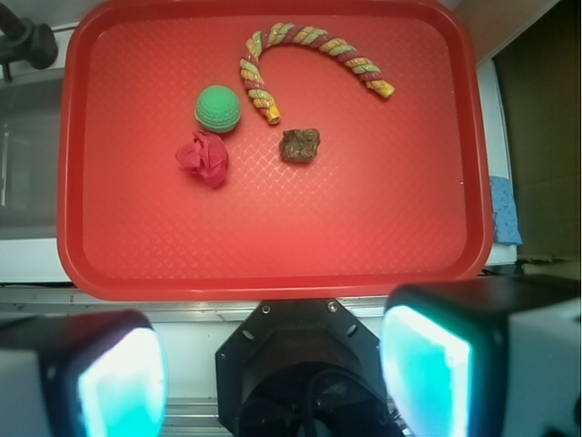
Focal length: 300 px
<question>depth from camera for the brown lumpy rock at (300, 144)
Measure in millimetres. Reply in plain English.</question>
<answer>261 mm from the camera.</answer>
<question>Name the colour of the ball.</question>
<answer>Green.</answer>
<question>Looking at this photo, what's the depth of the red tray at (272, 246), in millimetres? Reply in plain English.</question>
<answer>Somewhere near 276 mm.</answer>
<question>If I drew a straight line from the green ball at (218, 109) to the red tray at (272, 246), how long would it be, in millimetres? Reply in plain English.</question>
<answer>I get 127 mm.</answer>
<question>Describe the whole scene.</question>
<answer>A tray with a few small objects on it is seen from above, with most of its surface empty. Parts of a gripper with two brightly glowing pads show at the bottom of the view. A sponge-like item lies beyond the tray's right edge.</answer>
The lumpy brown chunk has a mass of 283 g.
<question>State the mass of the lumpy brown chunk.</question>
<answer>The lumpy brown chunk has a mass of 283 g.</answer>
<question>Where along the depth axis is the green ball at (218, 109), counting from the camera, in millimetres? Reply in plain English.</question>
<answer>The green ball at (218, 109) sits about 250 mm away.</answer>
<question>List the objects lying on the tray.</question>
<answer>A twisted rope-like piece, a ball, a crumpled piece of material and a lumpy chunk are on the tray.</answer>
